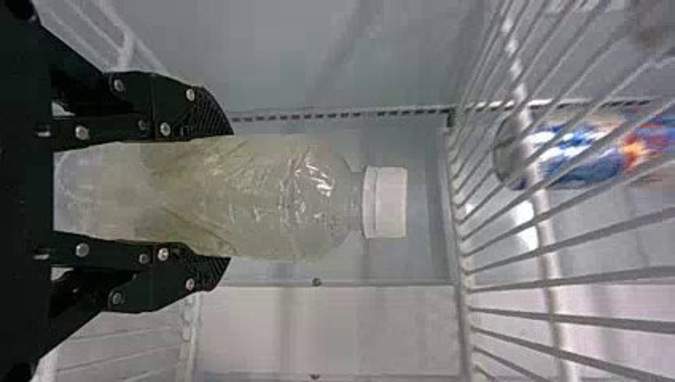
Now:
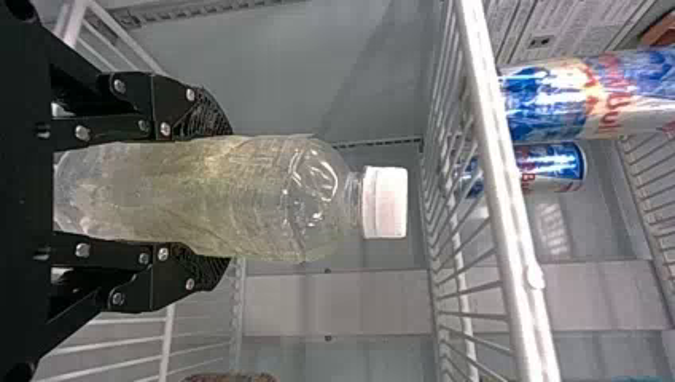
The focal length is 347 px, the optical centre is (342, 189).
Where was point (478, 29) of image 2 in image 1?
out of view
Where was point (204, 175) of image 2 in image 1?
moved
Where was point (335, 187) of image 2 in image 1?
moved
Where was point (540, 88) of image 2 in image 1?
out of view
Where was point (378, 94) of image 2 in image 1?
[407, 29]
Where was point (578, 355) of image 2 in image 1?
out of view
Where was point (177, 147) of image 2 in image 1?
moved
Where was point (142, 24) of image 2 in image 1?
out of view
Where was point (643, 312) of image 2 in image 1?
out of view
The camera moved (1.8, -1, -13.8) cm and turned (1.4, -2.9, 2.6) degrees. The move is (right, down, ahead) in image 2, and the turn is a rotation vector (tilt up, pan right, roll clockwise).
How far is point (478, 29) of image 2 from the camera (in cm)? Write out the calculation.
In image 1: out of view, so can't triangulate
Depth by eye ≈ 19.3 cm
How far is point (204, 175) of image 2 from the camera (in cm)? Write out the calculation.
In image 1: it moved, so can't triangulate
Depth by eye ≈ 13.9 cm
